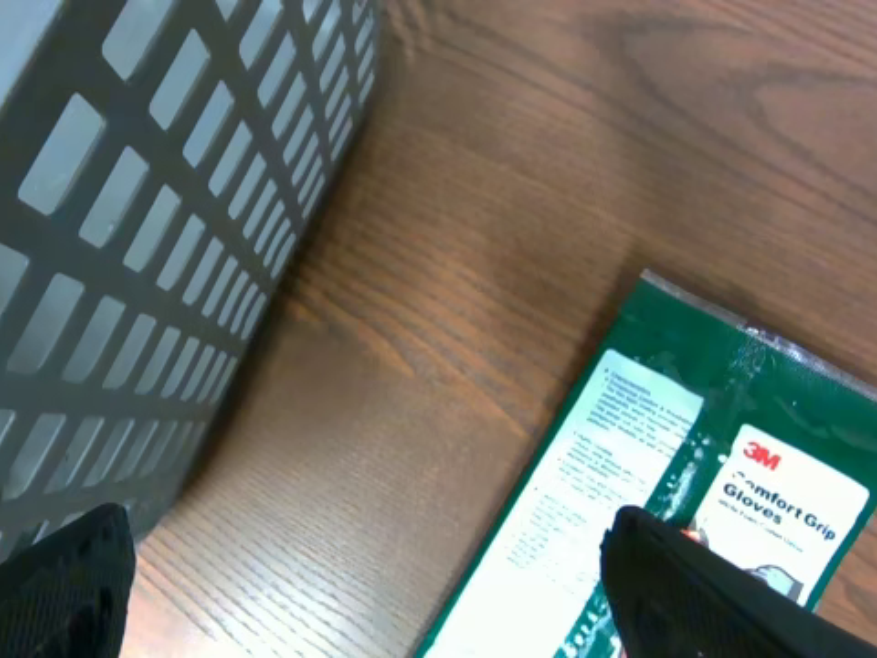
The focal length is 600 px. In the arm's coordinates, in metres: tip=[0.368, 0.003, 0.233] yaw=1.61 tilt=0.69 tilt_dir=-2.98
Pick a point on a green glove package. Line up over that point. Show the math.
Green glove package: at (717, 430)
Where the gripper would land: (402, 491)
Error right in the image ~ 0.151 m
Error up in the image ~ 0.031 m
Image right, in the arm's axes = (cos(yaw), sin(yaw)) = (cos(1.61), sin(1.61)) = (-0.039, 0.999)
Image up, in the arm's axes = (-sin(yaw), cos(yaw)) = (-0.999, -0.039)
Move = error right * image right + error up * image up = 0.151 * (-0.039, 0.999) + 0.031 * (-0.999, -0.039) = (-0.037, 0.150) m
Target = tip + move = (0.368, 0.003) + (-0.037, 0.150) = (0.331, 0.153) m
Length of the move = sqrt((-0.037)**2 + 0.150**2) = 0.154 m
Lined up to begin with (within 0.02 m)? 0.154 >= 0.02, so no
